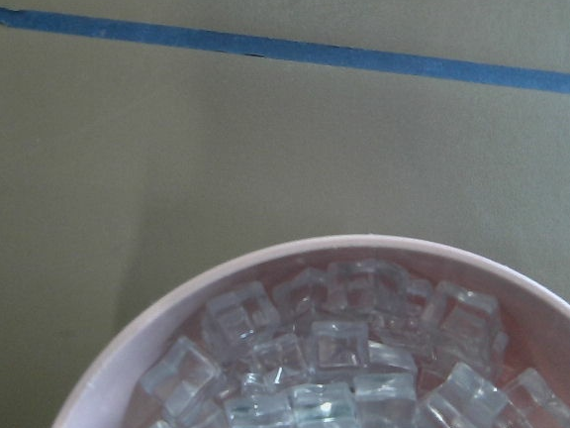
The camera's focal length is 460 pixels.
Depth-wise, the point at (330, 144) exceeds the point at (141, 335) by 93 mm.
